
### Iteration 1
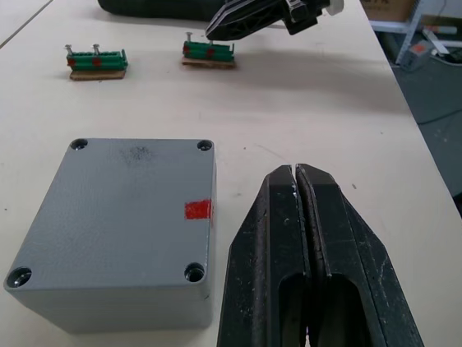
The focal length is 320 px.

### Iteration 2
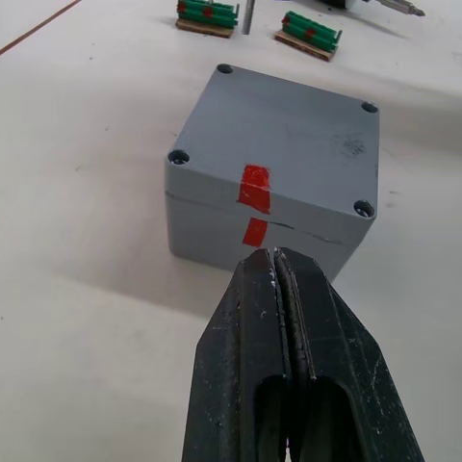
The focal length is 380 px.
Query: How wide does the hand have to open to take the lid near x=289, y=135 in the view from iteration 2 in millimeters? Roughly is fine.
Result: about 74 mm
